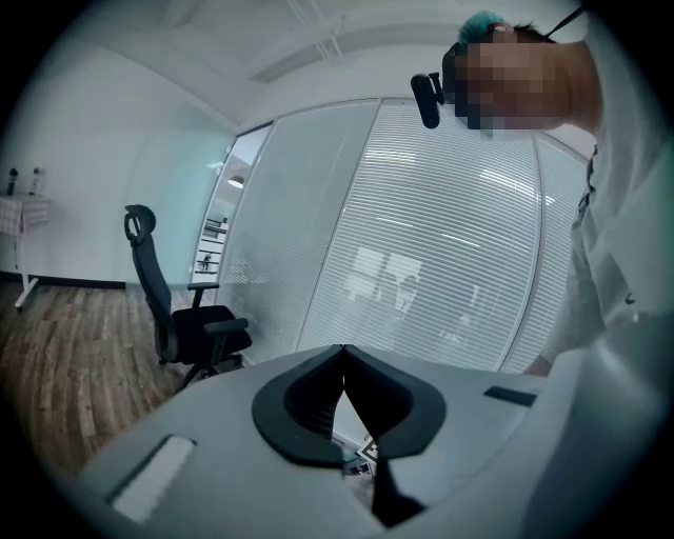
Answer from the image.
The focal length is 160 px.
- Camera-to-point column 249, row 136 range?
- 1.603 m
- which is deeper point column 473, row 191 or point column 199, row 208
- point column 199, row 208
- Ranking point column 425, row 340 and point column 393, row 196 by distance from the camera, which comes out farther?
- point column 393, row 196
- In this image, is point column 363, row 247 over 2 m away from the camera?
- no
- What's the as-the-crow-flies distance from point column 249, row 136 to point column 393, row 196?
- 2.203 m
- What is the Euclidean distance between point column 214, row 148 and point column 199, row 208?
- 0.856 m
